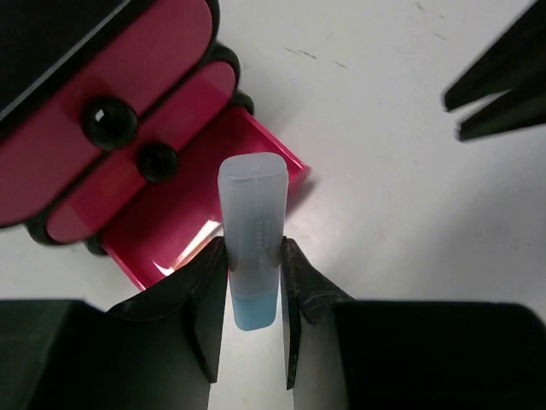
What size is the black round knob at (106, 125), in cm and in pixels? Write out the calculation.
Real size ≈ 2.8 cm
Edge pixels: (91, 141), (127, 105)
Size in the image = √((127 - 91)² + (141 - 105)²) = 51 px
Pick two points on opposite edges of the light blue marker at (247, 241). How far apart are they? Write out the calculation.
Real size ≈ 2.3 cm
Edge pixels: (225, 241), (281, 241)
Size in the image = 281 - 225 = 56 px
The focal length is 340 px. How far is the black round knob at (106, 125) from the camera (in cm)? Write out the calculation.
Depth = focal length · real size / size in the image = 340 · 2.8 / 51 = 18.7 cm
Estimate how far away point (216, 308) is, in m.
0.11
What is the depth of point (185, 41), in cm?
20.1
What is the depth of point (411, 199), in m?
0.30
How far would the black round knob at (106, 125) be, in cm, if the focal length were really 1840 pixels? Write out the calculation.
Depth = focal length · real size / size in the image = 1840 · 2.8 / 51 = 101.0 cm
